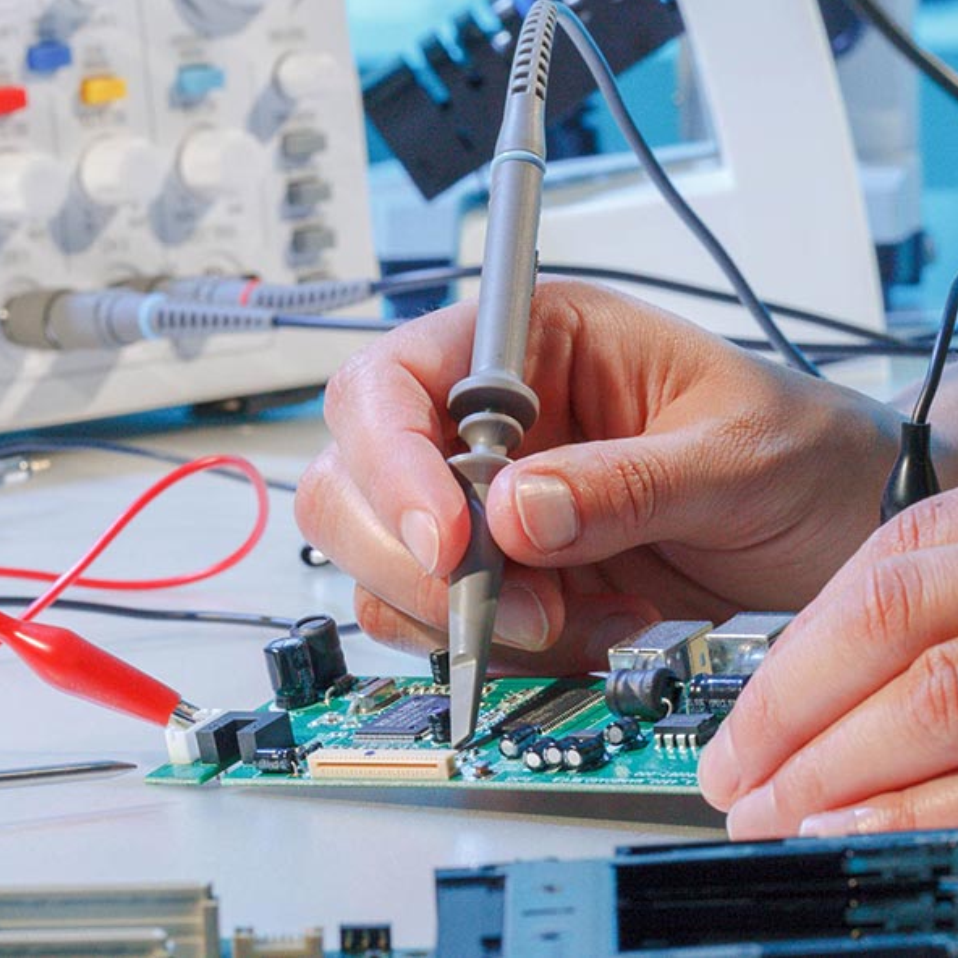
So how far is the black connector at (910, 473) from the green circuit board at (419, 761)?
(A) 146 centimeters (B) 14 centimeters (C) 30 centimeters (D) 66 centimeters
B
For my lab report, what is the width of the black connector at (910, 473), in centimeters? Round it.
1 centimeter
